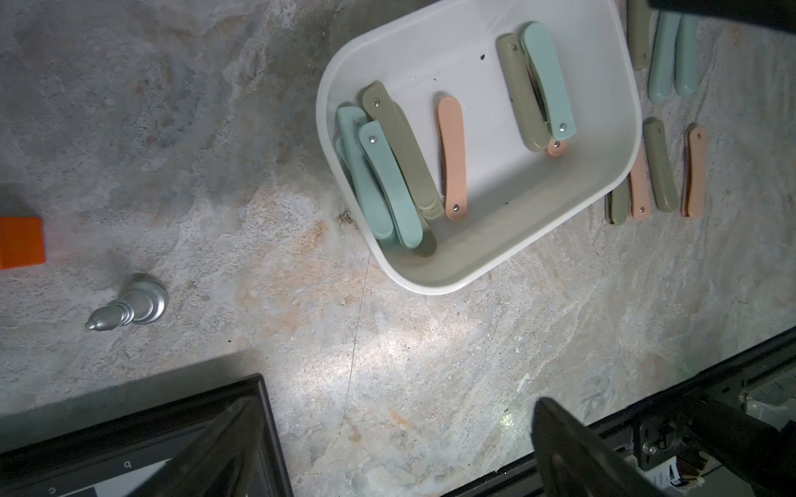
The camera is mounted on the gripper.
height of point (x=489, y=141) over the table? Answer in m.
0.000 m.

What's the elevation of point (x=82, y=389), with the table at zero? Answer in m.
0.000 m.

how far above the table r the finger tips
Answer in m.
0.154 m.

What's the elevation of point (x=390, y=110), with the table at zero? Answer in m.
0.022 m.

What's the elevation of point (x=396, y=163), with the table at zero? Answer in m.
0.026 m.

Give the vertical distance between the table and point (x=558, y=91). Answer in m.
0.022 m.

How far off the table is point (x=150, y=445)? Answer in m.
0.040 m.

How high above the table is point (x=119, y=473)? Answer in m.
0.040 m.

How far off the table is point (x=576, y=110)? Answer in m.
0.021 m.

